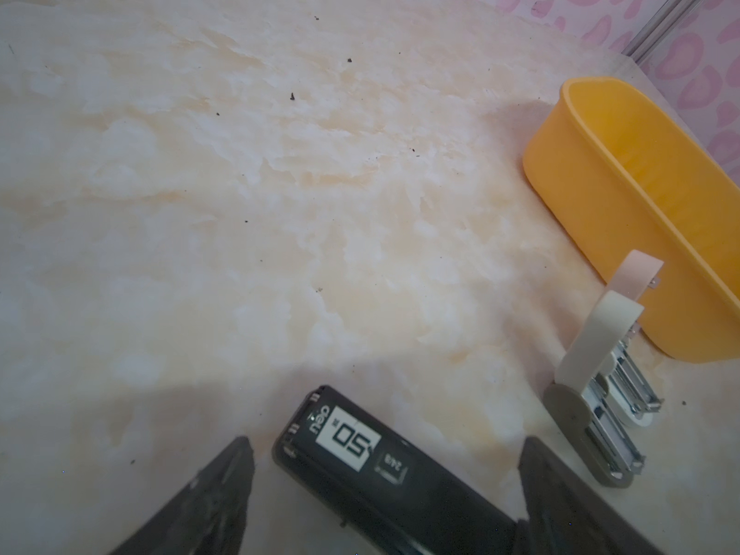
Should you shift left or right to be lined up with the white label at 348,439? Left.
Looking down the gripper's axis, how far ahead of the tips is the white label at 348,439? 1.3 centimetres.
